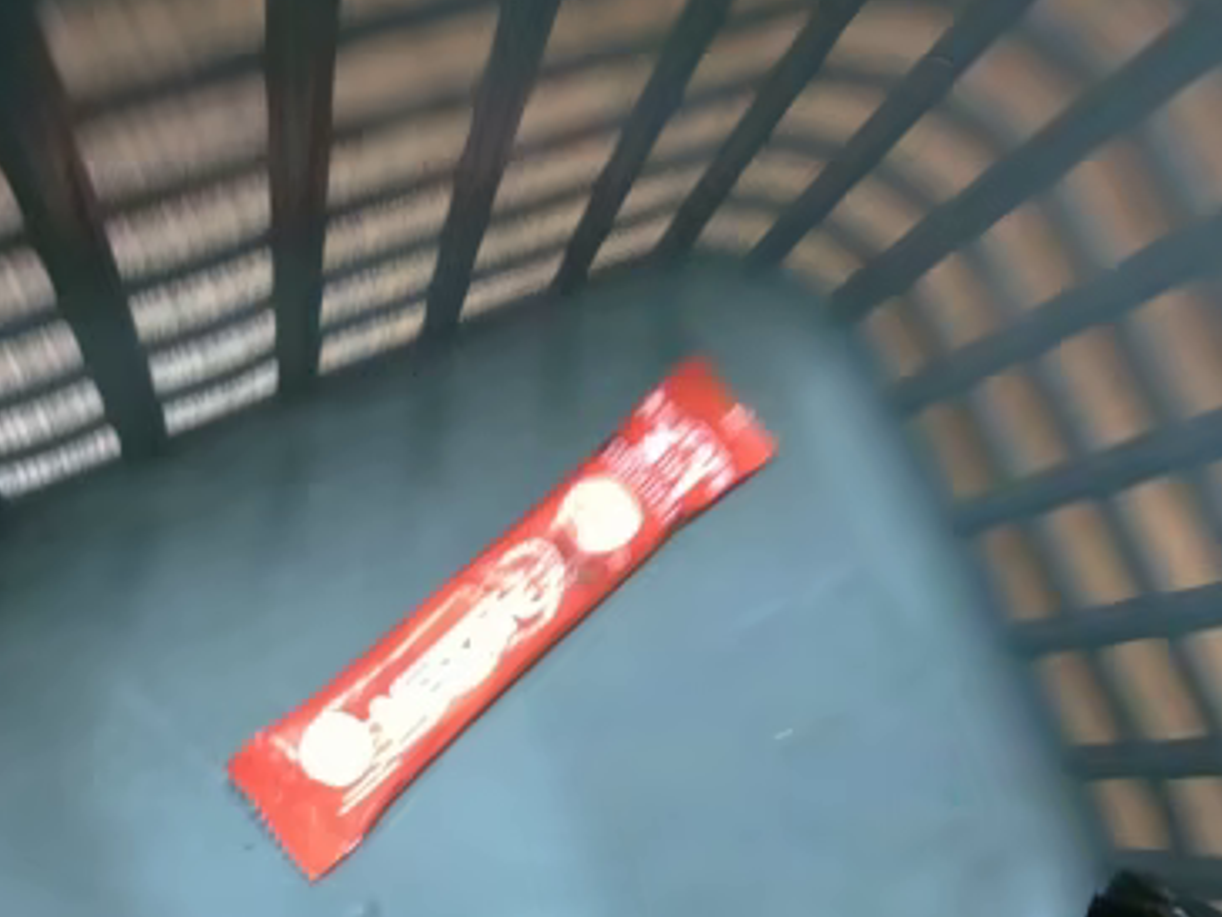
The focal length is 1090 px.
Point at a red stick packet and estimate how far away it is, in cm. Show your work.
Location: (340, 754)
Edge pixels: (269, 823), (740, 407)
Span in pixels = √((740 - 269)² + (823 - 407)²) = 628 px
Real span ≈ 15.3 cm
Distance from the camera = focal length × real span / span in pixels = 1090 × 15.3 / 628 = 26.6 cm
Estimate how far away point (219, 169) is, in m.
0.159
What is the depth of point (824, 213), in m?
0.260
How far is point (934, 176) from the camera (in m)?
0.236
